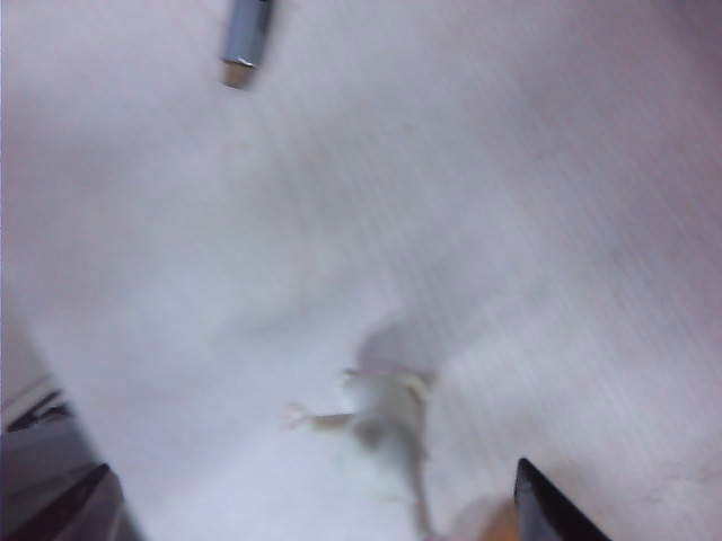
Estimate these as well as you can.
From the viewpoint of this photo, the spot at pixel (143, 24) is 17.4 cm away.
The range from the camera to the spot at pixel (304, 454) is 15.9 cm.
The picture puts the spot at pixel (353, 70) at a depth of 16.4 cm.
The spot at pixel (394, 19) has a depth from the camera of 16.4 cm.
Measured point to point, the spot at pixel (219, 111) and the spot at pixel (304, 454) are 11.4 cm apart.
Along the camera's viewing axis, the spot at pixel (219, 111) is 16.9 cm out.
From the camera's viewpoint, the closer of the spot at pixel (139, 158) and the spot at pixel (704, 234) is the spot at pixel (704, 234).
